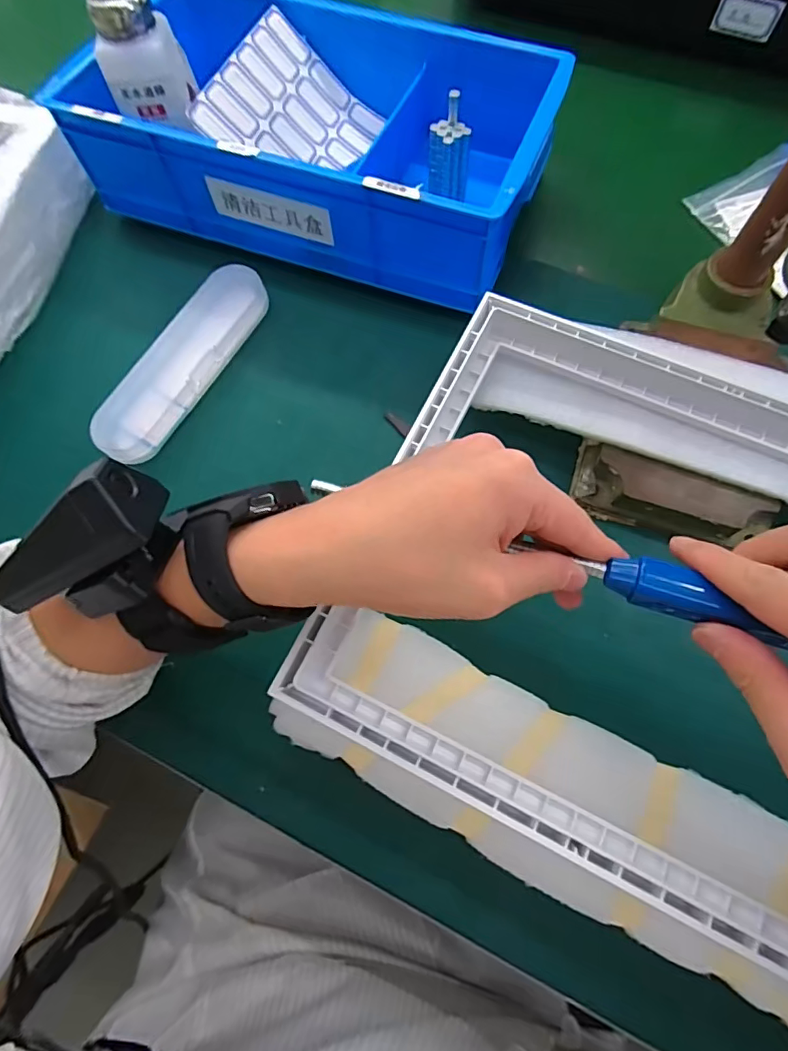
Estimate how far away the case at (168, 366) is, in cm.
38.6
